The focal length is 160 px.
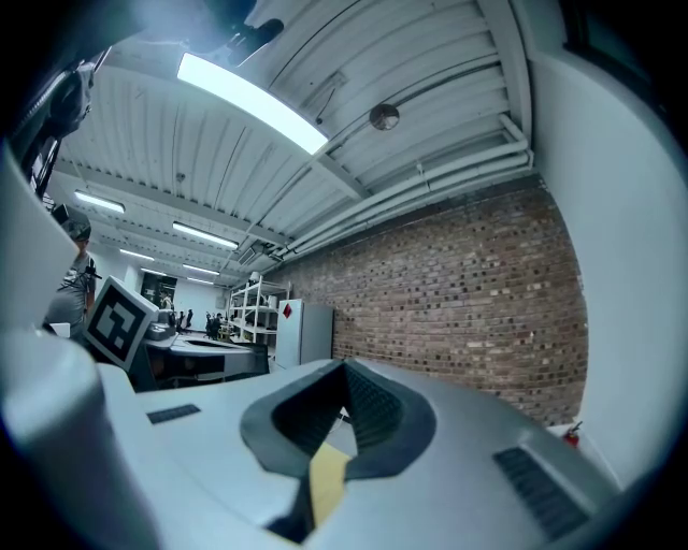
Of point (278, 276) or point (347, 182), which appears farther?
point (278, 276)

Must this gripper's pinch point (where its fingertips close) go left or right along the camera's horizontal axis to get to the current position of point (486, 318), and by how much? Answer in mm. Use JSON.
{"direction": "right", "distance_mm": 1132}

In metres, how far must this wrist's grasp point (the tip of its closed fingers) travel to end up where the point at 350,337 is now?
1.893

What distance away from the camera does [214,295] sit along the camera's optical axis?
14.678 feet

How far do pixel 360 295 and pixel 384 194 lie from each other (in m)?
1.146

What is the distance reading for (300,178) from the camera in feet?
5.573

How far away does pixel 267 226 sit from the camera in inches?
102.51

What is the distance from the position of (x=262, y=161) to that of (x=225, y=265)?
12.600 ft

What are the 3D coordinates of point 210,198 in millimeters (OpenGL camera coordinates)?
(-1959, 1127, -1815)

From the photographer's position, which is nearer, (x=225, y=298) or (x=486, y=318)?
(x=486, y=318)

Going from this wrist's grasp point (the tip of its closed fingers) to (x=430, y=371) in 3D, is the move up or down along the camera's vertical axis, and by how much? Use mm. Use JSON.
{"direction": "down", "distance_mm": 792}

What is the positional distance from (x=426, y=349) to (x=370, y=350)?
1.979ft

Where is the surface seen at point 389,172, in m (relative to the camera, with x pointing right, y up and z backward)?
(0.490, 1.152, -1.595)

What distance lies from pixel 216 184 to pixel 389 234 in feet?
7.536

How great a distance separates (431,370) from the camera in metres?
1.221

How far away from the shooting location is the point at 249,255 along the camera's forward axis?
3.110 meters

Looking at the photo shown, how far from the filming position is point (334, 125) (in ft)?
3.614

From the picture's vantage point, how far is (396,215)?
71.26 inches

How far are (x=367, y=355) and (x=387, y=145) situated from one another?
7.089 feet

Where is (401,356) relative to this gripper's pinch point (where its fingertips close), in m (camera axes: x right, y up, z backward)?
(0.548, -0.724, -1.328)

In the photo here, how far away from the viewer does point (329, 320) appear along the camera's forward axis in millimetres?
2019

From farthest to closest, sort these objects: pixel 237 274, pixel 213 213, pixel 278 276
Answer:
pixel 237 274 → pixel 278 276 → pixel 213 213

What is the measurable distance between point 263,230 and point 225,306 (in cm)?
380.7

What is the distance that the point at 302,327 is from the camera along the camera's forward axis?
5.512ft

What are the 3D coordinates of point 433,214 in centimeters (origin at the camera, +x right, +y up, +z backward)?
(92.5, 64.8, -152.4)

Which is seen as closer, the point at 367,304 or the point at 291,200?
the point at 367,304

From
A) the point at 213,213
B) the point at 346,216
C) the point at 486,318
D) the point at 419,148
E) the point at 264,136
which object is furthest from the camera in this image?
the point at 213,213
